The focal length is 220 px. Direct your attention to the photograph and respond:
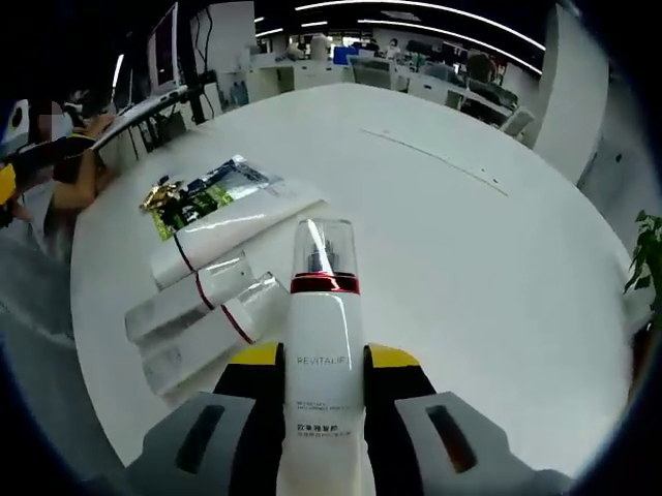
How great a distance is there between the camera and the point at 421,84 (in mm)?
1518

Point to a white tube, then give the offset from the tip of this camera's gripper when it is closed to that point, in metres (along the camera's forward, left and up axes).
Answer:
(233,233), offset (0.053, 0.094, 0.070)

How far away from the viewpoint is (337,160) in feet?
0.96

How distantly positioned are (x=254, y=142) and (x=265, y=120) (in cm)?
13.5

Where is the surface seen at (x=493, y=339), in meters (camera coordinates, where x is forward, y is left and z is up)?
(0.133, -0.141, -0.076)

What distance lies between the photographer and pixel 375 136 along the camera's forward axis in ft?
1.16

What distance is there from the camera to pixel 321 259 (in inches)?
4.58

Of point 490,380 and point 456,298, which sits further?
point 456,298

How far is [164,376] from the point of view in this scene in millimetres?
92

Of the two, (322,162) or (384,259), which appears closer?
(384,259)

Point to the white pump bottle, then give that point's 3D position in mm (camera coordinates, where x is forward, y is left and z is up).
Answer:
(323, 351), at (89, 2, -45)

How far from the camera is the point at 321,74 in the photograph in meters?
2.00

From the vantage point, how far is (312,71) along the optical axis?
203.8cm

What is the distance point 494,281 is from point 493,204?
147 millimetres

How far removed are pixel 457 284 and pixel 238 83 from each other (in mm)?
4335

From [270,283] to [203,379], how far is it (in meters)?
0.09

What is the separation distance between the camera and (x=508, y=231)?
211 millimetres

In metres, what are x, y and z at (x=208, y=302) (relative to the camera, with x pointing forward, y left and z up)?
(0.133, 0.082, -0.037)

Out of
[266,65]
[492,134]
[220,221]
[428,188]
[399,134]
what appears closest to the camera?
[220,221]
